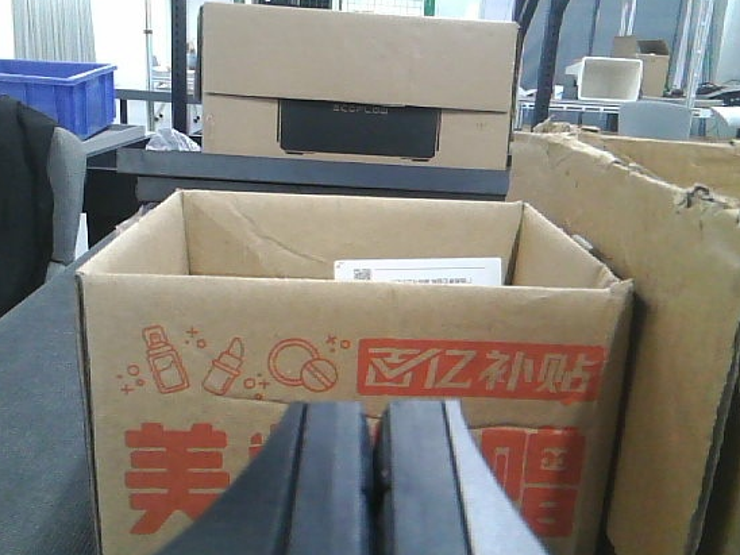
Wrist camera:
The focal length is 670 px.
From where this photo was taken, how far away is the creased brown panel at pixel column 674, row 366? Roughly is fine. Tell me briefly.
It's 22 centimeters away.
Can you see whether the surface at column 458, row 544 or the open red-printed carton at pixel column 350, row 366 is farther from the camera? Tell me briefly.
The open red-printed carton at pixel column 350, row 366, it's more distant.
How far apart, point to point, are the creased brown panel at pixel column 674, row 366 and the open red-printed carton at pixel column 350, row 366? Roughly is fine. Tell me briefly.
It's about 11 centimeters.
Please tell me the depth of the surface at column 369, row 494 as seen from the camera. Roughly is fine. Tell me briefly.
Looks like 8 centimeters.
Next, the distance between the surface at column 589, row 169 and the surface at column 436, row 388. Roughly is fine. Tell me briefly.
13 centimeters or so.
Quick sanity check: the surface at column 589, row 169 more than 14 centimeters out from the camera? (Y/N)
Y
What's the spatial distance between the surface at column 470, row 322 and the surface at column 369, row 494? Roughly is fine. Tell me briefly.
I'd say 16 centimeters.
